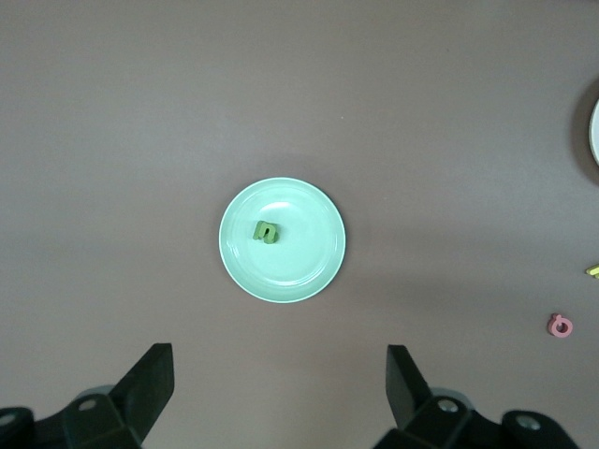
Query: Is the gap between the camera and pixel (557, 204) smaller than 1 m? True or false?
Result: True.
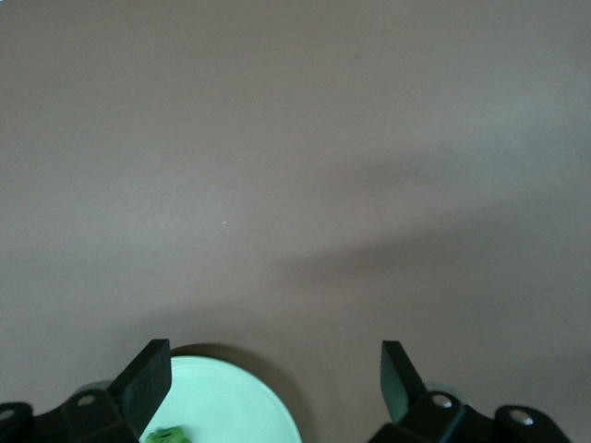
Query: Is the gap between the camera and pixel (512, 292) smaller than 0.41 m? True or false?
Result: True.
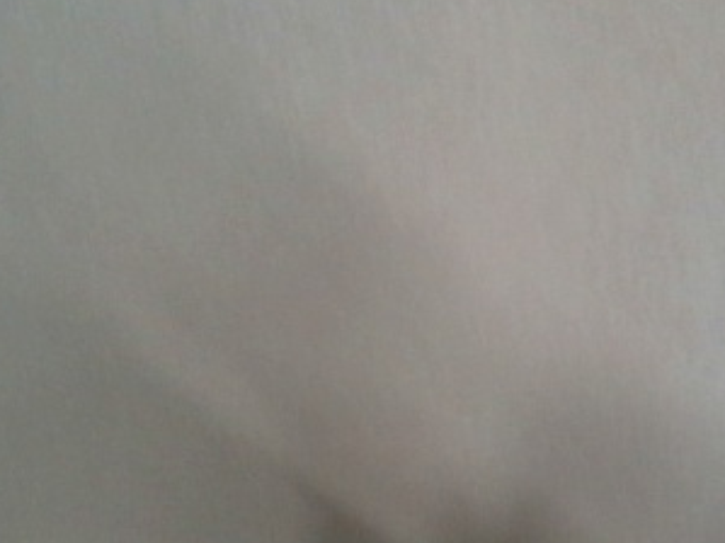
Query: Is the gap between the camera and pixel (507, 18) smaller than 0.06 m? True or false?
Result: False.
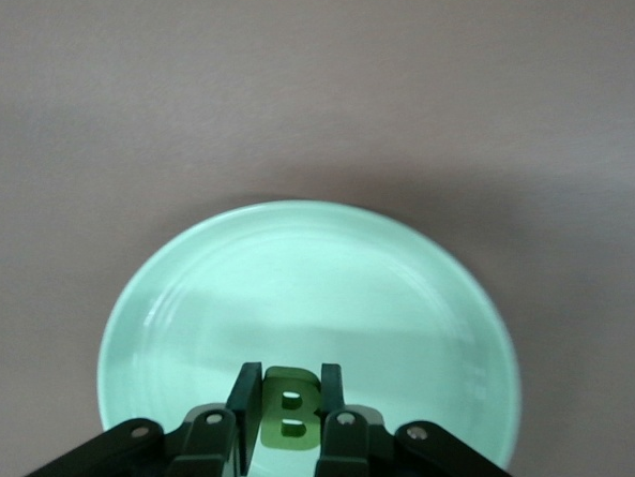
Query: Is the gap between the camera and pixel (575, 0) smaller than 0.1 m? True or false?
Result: False.
